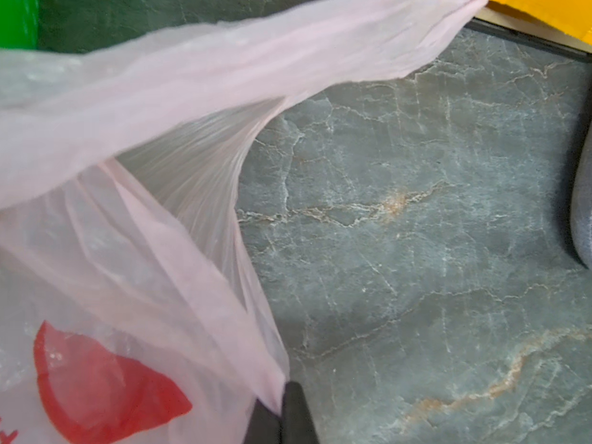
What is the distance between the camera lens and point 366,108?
183 mm

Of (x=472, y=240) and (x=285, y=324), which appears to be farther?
(x=472, y=240)

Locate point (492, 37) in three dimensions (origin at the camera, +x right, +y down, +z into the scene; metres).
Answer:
(0.128, -0.113, 0.221)

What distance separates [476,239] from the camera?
0.197 meters

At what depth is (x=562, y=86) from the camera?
0.774ft

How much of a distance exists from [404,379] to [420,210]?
85mm

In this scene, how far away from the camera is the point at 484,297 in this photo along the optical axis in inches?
7.64

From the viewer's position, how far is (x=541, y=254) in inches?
8.34

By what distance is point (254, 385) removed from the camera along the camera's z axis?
0.277 ft

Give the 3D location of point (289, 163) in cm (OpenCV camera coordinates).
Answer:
(-0.4, -2.8, 16.5)

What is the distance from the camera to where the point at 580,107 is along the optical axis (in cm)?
23.9

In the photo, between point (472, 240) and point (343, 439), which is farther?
point (472, 240)

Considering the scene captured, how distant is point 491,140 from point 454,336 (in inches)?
4.51

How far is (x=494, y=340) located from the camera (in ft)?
0.632

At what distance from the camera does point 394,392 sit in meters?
0.169

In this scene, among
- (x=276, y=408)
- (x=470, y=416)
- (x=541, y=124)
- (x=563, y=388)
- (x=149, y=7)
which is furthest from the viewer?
(x=541, y=124)

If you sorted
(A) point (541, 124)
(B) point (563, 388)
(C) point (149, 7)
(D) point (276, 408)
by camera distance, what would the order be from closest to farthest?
(D) point (276, 408)
(C) point (149, 7)
(B) point (563, 388)
(A) point (541, 124)

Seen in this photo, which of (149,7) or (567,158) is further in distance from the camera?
(567,158)

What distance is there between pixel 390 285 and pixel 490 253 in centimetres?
7.0

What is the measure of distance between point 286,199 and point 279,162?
0.059ft

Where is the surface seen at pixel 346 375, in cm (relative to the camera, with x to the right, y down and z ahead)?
(2.4, 7.1, 16.1)

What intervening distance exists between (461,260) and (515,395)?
0.255 ft

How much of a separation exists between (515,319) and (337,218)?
12.4 cm
